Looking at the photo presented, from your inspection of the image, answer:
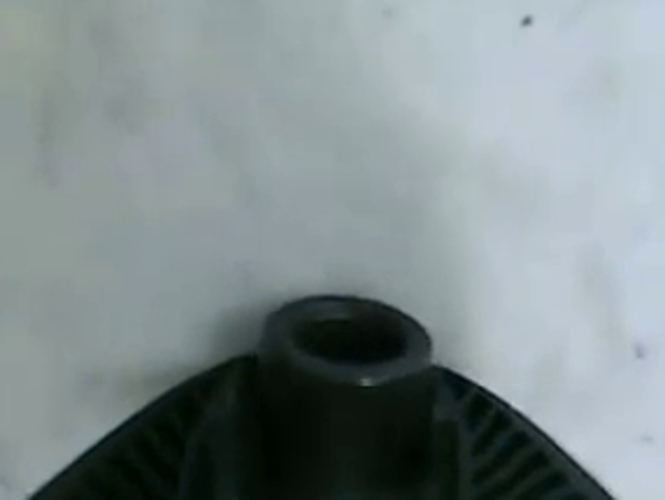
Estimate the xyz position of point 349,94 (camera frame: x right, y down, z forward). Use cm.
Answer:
(0.2, -1.5, 10.3)

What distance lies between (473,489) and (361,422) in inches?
0.56

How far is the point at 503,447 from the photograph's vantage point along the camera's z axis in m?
0.107

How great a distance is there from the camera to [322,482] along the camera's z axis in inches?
4.49

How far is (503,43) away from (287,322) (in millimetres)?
37

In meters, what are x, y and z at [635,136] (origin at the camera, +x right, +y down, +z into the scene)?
(0.030, -0.011, 0.102)

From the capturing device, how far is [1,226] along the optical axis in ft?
0.368

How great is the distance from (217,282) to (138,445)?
19 mm

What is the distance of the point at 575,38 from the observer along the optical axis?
0.099m

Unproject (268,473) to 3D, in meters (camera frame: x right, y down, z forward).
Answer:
(-0.007, 0.025, 0.118)

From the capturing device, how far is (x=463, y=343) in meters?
0.114

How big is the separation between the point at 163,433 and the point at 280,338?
0.051 feet

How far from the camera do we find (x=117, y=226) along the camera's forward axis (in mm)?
111

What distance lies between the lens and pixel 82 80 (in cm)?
10.5

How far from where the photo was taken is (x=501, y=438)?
10.8cm

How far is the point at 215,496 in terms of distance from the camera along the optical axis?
0.370 feet
